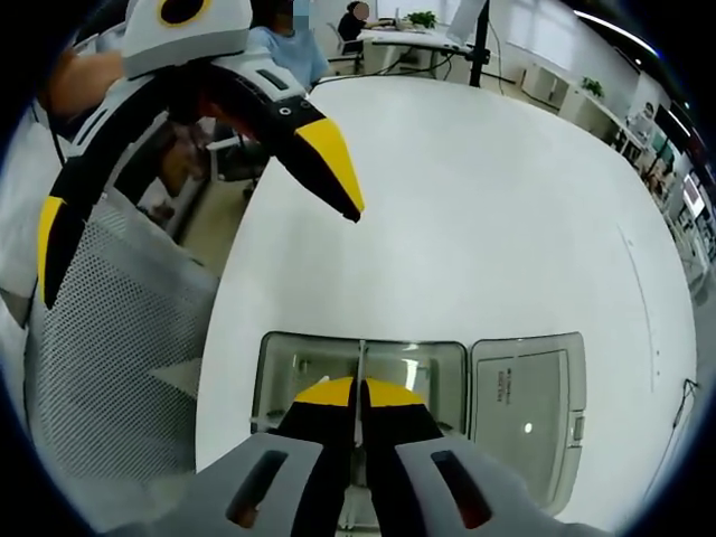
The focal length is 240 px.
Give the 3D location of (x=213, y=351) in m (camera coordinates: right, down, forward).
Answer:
(-0.123, 0.066, 0.166)

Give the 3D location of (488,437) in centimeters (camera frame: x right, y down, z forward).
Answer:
(8.1, 10.2, 10.5)

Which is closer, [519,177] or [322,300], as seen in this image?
[322,300]

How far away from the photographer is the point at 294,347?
0.419ft

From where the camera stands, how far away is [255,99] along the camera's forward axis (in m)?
0.080

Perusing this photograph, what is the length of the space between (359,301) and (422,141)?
24.1cm

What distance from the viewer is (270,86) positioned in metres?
0.084

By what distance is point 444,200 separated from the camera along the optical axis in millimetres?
226

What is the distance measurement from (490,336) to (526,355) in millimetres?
38

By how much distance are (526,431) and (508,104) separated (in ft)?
2.124

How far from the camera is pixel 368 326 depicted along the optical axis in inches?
6.76

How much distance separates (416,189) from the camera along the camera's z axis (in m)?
0.234

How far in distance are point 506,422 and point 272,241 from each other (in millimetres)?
241

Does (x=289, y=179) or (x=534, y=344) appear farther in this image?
(x=289, y=179)

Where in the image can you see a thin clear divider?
(360, 364)

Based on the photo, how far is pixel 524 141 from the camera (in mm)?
295

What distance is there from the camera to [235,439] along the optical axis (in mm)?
132

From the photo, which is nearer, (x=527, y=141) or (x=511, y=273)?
(x=511, y=273)
